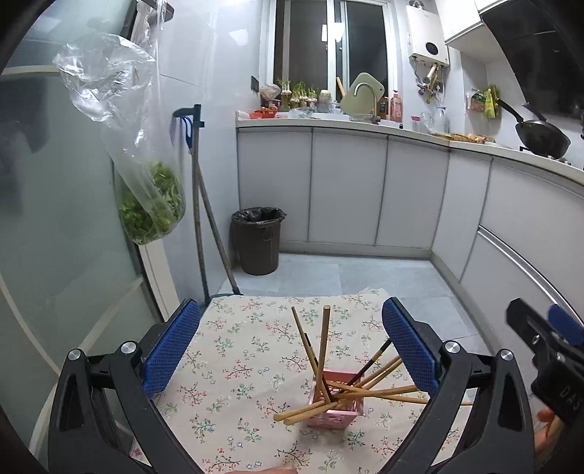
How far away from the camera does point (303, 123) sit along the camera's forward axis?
1042 mm

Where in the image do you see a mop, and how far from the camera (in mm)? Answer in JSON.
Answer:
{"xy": [196, 204], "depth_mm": 623}

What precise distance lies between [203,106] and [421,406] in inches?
43.14

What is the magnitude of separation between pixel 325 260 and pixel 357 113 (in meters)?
1.035

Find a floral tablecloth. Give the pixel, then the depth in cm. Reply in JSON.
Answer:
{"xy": [233, 357], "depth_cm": 41.5}

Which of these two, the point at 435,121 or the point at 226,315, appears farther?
the point at 435,121

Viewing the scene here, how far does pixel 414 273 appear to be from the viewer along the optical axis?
3.865 ft

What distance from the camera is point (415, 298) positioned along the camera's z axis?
3.187 ft

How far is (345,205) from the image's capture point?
1217mm

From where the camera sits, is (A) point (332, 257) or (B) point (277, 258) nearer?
(B) point (277, 258)

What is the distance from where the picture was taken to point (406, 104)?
1.367 m

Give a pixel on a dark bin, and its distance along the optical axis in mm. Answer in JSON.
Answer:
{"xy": [257, 240], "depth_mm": 1078}

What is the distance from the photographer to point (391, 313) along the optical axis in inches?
3.88

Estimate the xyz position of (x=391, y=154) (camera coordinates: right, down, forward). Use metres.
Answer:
(0.531, -0.452, 1.067)

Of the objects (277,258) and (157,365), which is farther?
(277,258)

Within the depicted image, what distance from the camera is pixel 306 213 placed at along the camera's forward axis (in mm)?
1262

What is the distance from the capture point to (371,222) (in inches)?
48.95

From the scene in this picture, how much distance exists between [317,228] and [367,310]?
0.800 meters

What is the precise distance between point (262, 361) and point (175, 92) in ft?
2.527

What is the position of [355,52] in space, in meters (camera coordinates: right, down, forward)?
(0.538, -1.577, 1.362)

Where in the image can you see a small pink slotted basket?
[337,408]
